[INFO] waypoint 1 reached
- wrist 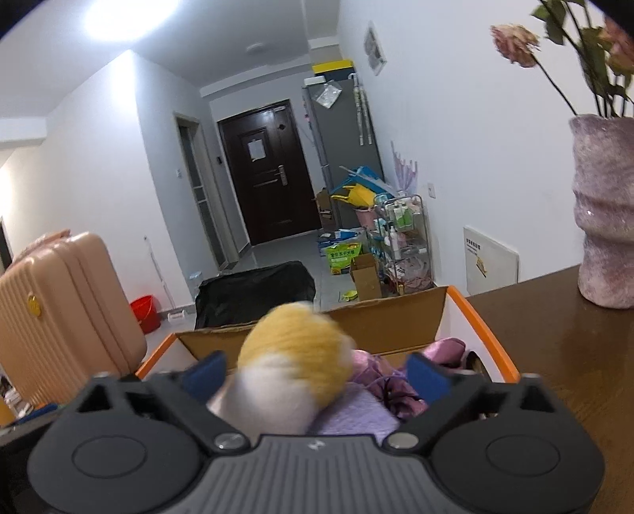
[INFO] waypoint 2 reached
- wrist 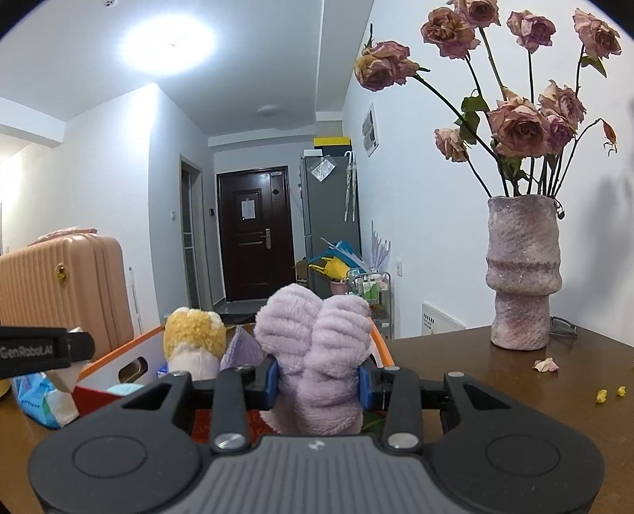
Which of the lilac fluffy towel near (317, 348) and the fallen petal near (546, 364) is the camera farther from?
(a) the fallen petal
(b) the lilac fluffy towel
a
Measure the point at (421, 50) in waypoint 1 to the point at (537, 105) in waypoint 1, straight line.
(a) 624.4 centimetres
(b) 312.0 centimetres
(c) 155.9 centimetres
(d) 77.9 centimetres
d
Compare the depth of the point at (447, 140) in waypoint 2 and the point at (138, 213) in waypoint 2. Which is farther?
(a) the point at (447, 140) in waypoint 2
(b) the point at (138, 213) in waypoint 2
b
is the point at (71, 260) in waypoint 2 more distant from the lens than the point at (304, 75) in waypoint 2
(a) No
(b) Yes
a
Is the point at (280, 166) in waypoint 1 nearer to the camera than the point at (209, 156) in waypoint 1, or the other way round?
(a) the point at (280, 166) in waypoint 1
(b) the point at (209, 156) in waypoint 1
b
